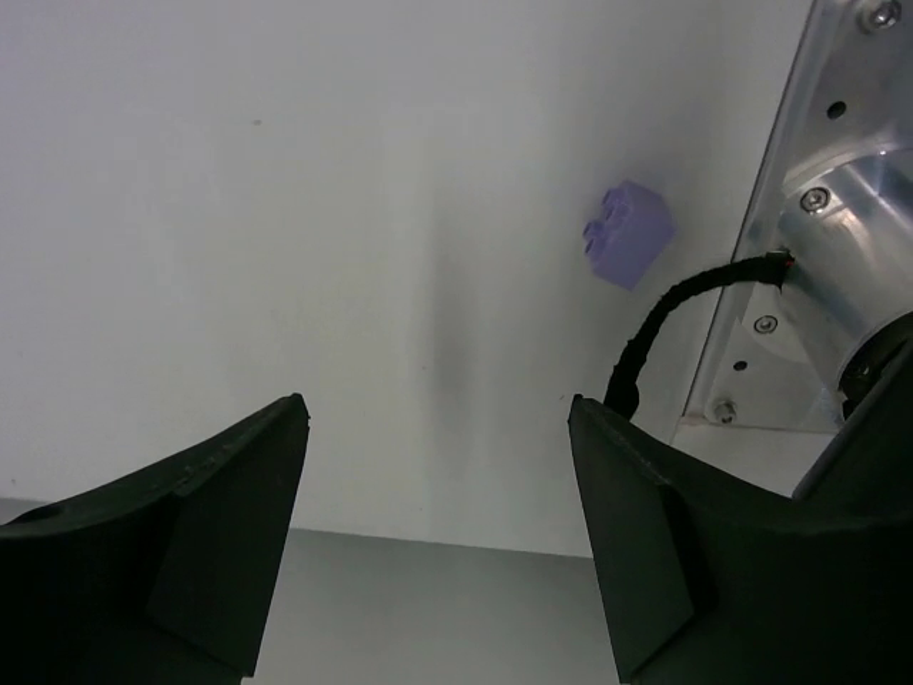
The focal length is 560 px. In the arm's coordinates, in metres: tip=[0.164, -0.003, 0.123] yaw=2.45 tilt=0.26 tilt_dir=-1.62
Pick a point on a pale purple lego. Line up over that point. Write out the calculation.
Pale purple lego: pixel (635, 227)
Where the gripper would land: (489, 211)
Error right in the picture ≈ 0.058 m
Error up in the picture ≈ 0.009 m (measured parallel to the ground, though from here the point appears below the landing spot)
Picture right, in the arm's axes = (cos(yaw), sin(yaw)) = (cos(2.45), sin(2.45)) = (-0.770, 0.638)
Picture up, in the arm's axes = (-sin(yaw), cos(yaw)) = (-0.638, -0.770)
Move = error right × picture right + error up × picture up = 0.058 × (-0.770, 0.638) + 0.009 × (-0.638, -0.770) = (-0.050, 0.030) m
Goal = tip + move = (0.164, -0.003) + (-0.050, 0.030) = (0.114, 0.027) m
Length of the move = √((-0.050)² + 0.030²) = 0.058 m
Lined up before moving (within 0.02 m)? 0.058 ≥ 0.02, so no
